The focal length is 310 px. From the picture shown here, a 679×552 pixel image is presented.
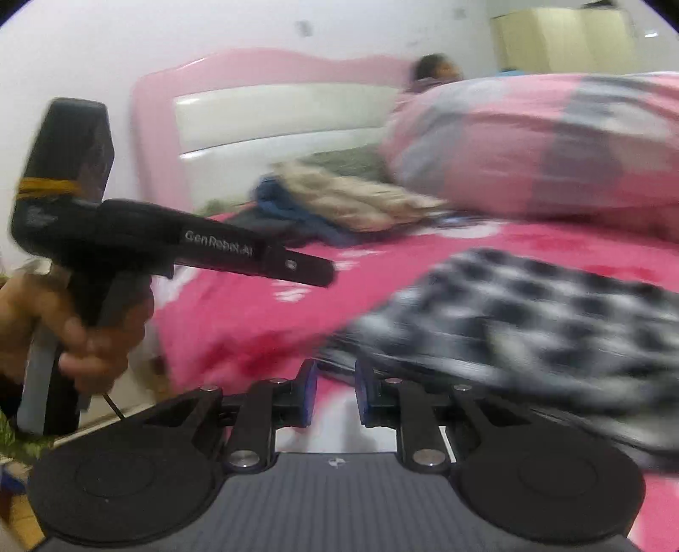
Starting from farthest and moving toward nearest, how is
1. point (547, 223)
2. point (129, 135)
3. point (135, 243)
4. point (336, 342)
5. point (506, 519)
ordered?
point (129, 135)
point (547, 223)
point (336, 342)
point (135, 243)
point (506, 519)

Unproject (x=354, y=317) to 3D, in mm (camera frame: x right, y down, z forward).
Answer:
(14, 20, 246)

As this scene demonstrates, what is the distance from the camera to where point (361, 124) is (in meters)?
1.070

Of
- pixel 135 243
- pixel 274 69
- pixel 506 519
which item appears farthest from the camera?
pixel 274 69

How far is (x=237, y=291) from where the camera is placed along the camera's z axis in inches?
13.98

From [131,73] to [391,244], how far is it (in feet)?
3.211

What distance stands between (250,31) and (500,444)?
126.5 cm

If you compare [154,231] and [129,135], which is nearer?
[154,231]

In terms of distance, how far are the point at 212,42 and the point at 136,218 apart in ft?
3.627

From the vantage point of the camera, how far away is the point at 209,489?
4.6 centimetres

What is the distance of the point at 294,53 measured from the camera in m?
0.895

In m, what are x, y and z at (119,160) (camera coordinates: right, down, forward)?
(-0.673, -0.404, 0.750)

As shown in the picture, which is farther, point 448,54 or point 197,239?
point 448,54

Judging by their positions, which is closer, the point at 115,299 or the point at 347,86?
the point at 115,299

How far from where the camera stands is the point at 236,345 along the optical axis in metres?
0.244

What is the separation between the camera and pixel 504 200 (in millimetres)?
501

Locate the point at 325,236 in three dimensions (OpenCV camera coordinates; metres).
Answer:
(-0.017, -0.084, 0.483)

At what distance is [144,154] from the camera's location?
741 mm

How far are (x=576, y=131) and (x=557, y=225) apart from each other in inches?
6.91

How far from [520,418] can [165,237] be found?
12.8cm

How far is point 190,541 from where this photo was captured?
0.033m

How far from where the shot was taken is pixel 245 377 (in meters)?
0.212

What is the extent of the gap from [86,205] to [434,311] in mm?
240
